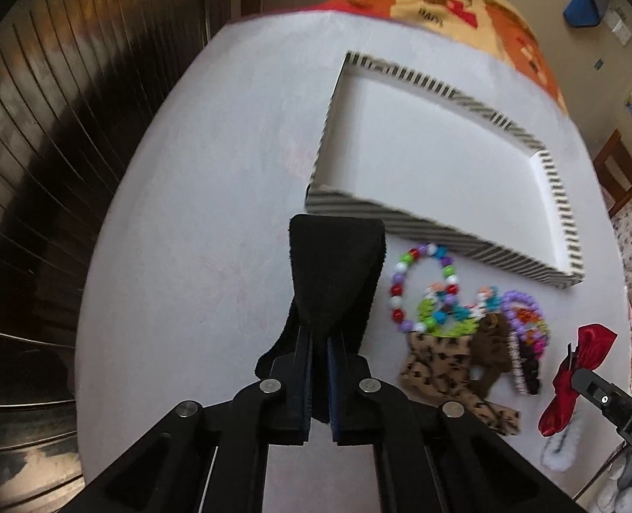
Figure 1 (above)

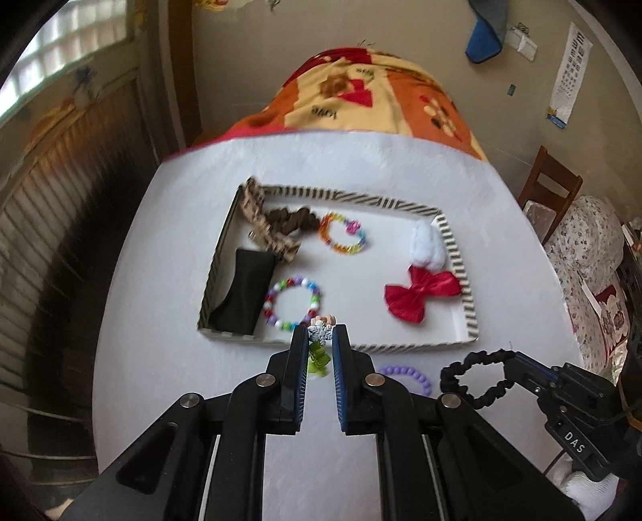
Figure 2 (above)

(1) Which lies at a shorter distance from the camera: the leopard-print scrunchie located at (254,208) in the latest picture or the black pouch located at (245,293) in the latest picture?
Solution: the black pouch
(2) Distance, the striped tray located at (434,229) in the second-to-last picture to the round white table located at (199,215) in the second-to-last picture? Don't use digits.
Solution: eighteen centimetres
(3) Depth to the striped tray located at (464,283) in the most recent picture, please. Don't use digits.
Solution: thirty centimetres
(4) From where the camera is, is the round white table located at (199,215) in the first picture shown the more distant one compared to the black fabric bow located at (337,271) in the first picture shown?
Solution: yes
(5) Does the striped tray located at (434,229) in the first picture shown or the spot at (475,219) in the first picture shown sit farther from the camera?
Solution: the spot at (475,219) in the first picture shown
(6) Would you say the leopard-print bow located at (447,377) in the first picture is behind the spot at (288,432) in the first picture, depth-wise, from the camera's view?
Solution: yes
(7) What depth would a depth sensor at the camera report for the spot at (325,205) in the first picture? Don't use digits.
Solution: nineteen centimetres
